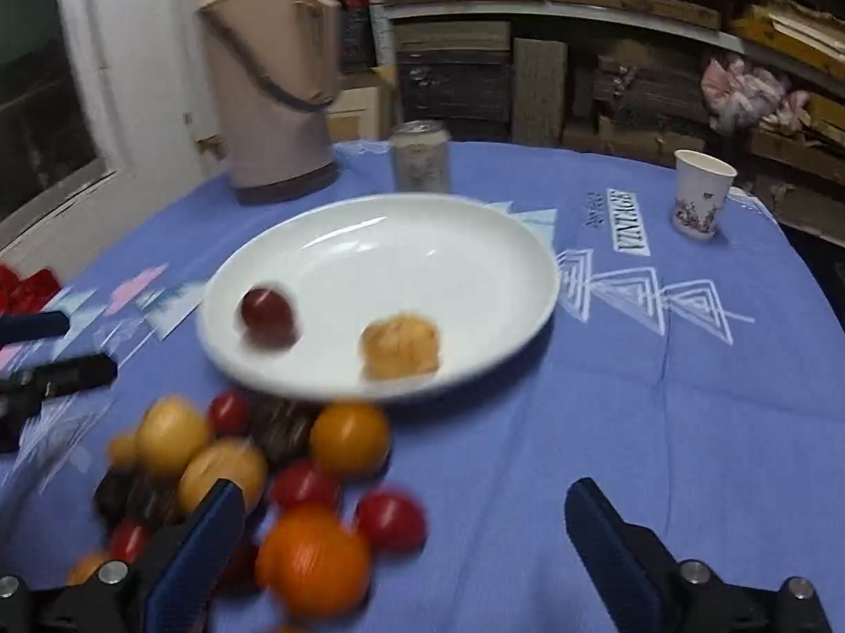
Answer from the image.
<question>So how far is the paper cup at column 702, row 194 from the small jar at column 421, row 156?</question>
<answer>11.7 inches</answer>
